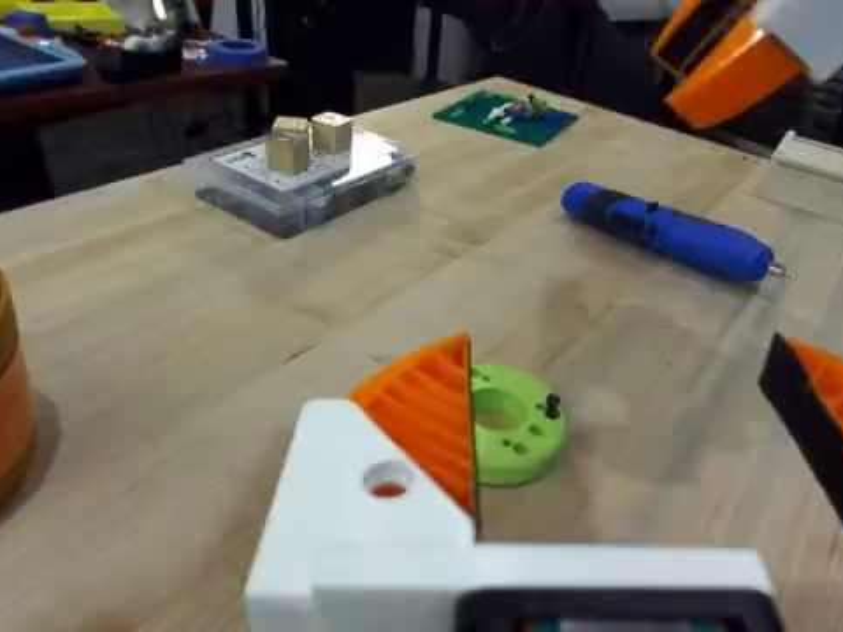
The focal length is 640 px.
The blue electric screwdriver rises 3.5 cm from the table.
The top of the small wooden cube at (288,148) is 7.3 cm above the table.
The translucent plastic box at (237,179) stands 3.8 cm high.
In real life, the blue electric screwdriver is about 23.0 cm long.
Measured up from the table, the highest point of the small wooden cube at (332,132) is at 6.7 cm.
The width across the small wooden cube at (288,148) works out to 3.8 cm.
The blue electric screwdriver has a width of 4.3 cm.
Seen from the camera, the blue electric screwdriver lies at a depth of 57.6 cm.
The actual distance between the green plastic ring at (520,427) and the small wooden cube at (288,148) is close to 34.0 cm.
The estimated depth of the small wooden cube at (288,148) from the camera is 56.8 cm.
